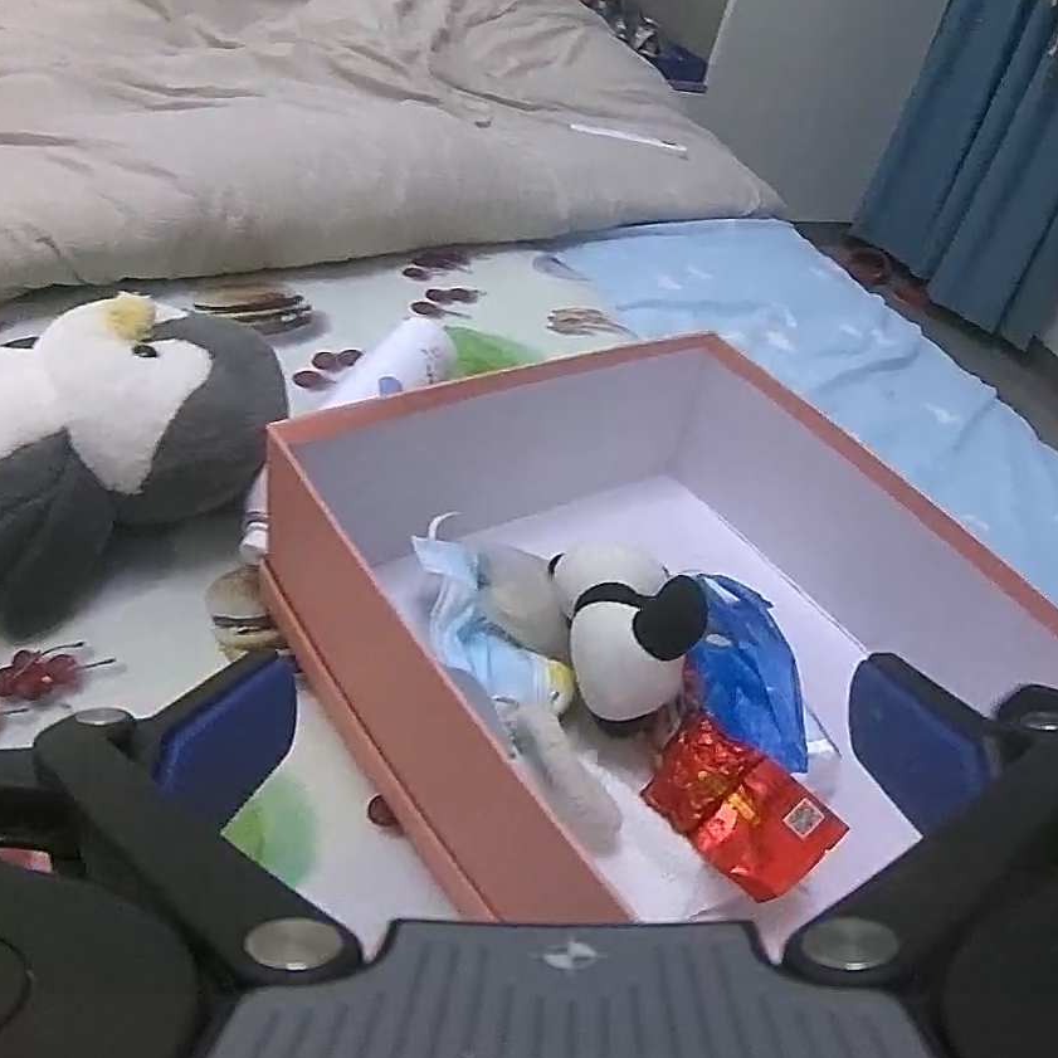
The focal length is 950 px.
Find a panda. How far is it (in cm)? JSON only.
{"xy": [637, 618], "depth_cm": 43.3}
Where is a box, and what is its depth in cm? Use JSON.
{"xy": [672, 447], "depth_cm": 65.8}
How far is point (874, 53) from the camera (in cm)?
222.8
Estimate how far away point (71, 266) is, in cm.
62.3
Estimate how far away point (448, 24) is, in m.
1.249
